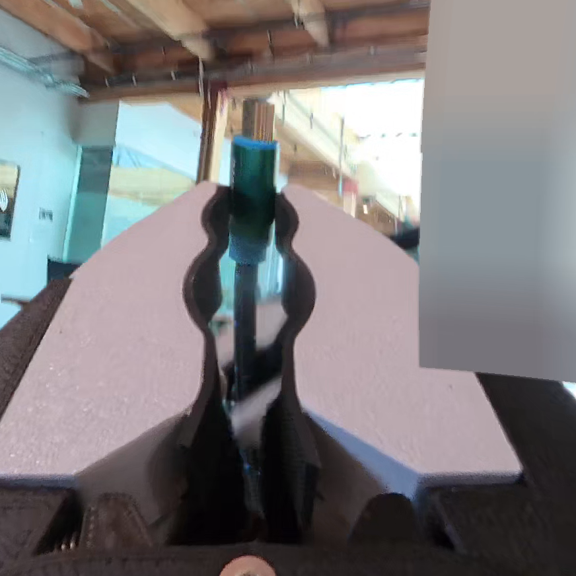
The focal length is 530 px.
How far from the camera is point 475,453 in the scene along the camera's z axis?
0.07m

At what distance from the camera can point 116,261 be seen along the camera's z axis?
96 mm

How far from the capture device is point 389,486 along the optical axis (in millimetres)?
68

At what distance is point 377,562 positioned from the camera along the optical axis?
56 mm

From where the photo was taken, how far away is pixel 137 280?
0.302 ft

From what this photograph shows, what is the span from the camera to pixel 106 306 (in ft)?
0.28
